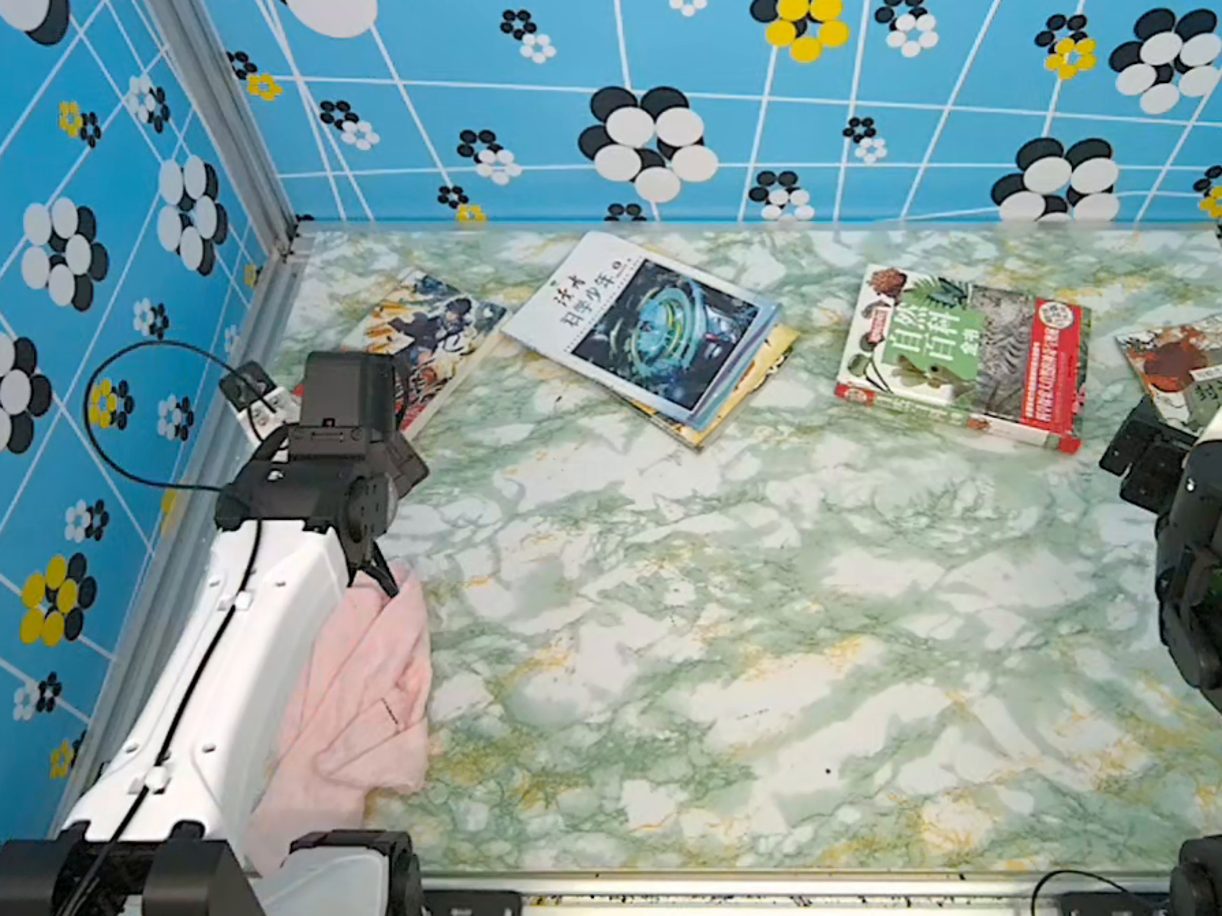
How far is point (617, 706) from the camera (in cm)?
86.8
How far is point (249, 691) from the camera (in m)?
0.47
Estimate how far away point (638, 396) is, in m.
1.05
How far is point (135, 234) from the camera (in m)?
0.98
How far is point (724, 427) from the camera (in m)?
1.04
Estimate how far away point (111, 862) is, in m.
0.41
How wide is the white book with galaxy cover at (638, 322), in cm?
17.6
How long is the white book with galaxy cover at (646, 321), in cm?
25.9
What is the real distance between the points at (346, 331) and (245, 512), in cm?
59.0
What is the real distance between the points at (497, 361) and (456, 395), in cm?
6.0
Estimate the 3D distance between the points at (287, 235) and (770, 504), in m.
0.69
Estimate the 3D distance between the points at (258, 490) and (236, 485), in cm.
1.4
